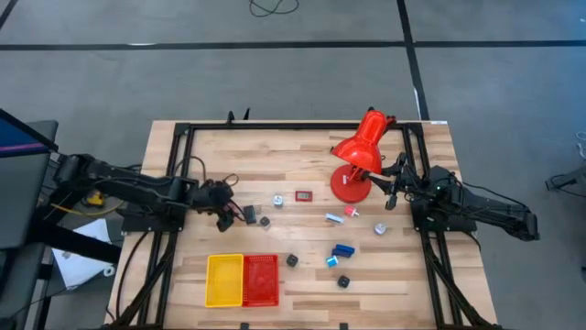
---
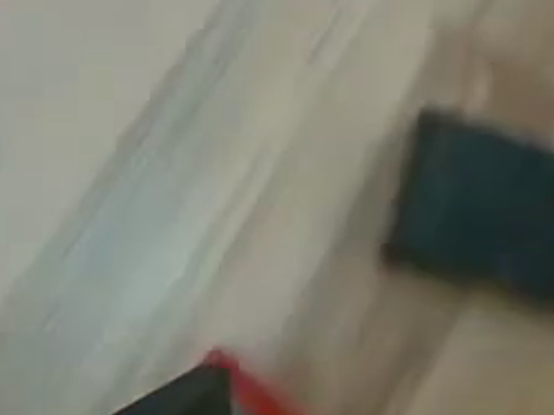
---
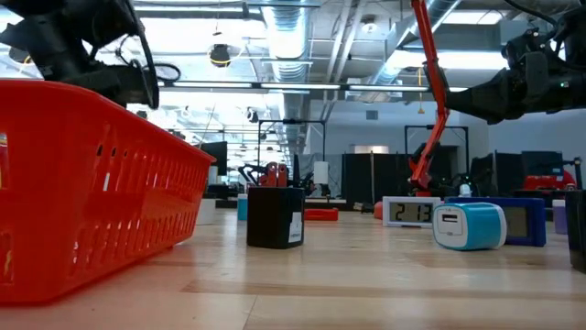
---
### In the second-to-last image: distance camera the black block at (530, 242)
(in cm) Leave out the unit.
15.2

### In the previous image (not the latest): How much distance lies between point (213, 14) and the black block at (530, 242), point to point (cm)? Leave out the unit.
9.2

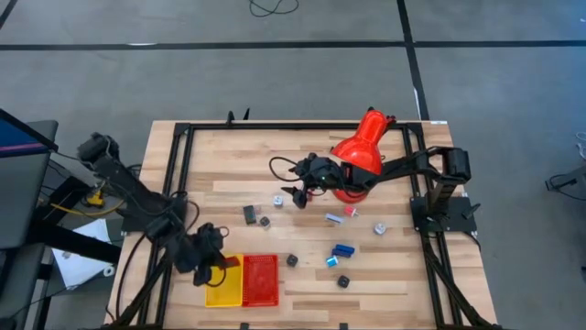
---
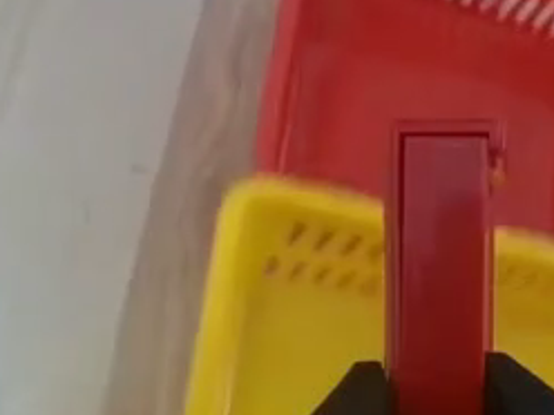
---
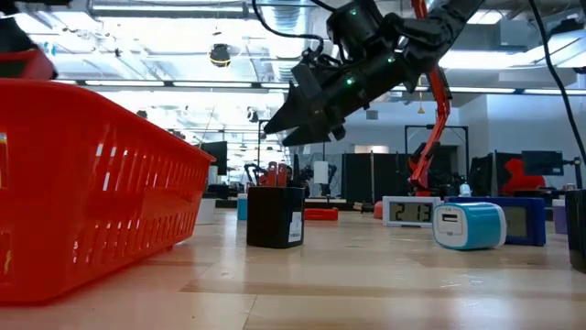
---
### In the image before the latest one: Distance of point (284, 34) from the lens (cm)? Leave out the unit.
17.5

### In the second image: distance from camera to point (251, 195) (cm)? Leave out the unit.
17.0

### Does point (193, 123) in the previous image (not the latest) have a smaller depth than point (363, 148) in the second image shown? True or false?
false

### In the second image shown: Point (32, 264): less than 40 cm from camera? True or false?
true

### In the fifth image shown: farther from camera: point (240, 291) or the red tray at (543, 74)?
red tray at (543, 74)

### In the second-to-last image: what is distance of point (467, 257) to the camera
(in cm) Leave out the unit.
9.3

